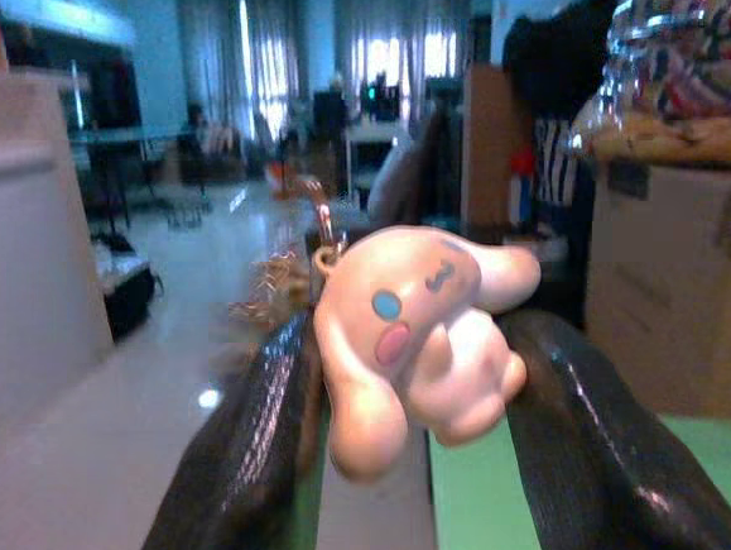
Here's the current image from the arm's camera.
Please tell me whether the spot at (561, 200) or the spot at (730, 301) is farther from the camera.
the spot at (561, 200)
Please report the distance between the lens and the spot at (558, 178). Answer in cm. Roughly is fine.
107 centimeters
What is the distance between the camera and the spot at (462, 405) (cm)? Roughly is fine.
8 centimeters
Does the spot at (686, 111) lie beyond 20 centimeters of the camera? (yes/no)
yes
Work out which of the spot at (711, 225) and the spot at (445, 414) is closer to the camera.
the spot at (445, 414)
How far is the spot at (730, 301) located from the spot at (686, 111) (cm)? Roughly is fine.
24 centimeters
